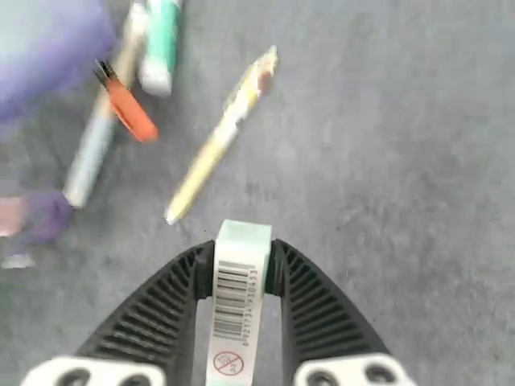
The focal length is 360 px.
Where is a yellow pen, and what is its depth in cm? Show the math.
Position in the image: (253, 84)
Endpoints: (166, 220), (275, 47)
Size in the image = √((275 − 166)² + (220 − 47)²) = 204 px
Physical size ≈ 15.6 cm
Depth = focal length × physical size ÷ size in the image = 360 × 15.6 ÷ 204 = 27.5 cm
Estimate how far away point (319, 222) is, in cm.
27.4
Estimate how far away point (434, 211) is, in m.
0.29
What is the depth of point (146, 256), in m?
0.26
